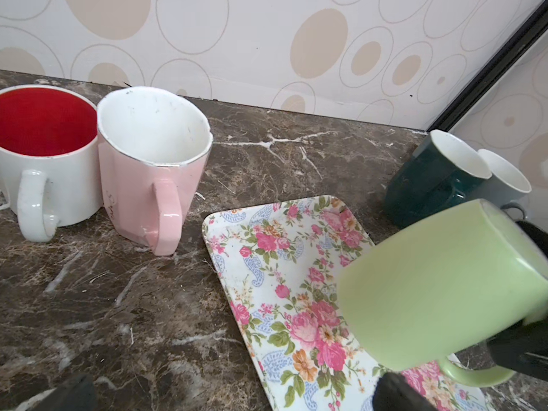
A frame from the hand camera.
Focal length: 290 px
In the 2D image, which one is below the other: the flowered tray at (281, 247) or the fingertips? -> the fingertips
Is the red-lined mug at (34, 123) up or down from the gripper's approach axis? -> up
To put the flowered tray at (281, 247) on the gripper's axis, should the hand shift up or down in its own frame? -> down
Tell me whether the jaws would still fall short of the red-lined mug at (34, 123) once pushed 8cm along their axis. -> yes
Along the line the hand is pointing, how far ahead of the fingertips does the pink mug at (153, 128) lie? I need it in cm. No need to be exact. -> 19
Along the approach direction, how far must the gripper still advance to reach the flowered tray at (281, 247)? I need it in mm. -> 217
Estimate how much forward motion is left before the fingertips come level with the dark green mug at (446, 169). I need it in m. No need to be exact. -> 0.27
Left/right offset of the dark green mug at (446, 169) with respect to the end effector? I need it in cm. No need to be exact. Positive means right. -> 25
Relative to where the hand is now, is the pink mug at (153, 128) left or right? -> left
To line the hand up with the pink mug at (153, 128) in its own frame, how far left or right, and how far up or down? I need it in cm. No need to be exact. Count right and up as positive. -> [-7, 5]
